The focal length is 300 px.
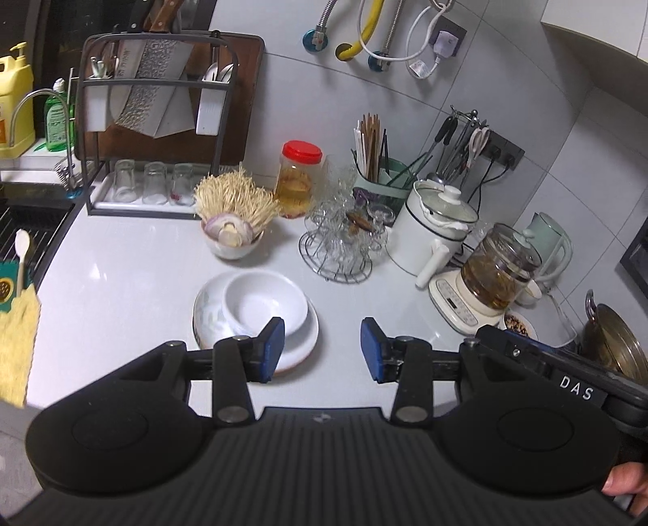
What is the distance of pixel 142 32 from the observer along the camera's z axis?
1.084 ft

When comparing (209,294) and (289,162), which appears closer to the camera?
(209,294)

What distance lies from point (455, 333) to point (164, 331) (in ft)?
1.888

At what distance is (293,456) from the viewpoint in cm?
4.7

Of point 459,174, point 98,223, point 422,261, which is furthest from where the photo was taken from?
point 459,174

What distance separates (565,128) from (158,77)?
1.304 meters

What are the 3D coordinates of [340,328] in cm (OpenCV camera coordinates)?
(3.0, 13.4, 52.9)

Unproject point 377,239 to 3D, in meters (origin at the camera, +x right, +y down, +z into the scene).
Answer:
(0.113, -0.028, 0.625)

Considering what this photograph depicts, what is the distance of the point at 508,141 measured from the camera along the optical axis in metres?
0.823

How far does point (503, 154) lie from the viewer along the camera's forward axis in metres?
0.857

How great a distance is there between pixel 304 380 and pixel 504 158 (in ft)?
3.074

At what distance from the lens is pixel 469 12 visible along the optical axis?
1.724 feet

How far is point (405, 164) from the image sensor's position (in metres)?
0.827

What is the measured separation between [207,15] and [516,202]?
1.219 metres

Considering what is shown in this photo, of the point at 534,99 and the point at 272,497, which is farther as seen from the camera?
the point at 534,99

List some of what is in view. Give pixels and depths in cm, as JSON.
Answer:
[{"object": "pale counter", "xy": [121, 275], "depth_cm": 44.4}, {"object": "glossy white bowl", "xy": [265, 305], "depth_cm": 47.3}]

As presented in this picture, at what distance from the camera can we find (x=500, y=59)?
62.4 cm

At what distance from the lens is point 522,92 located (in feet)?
2.311
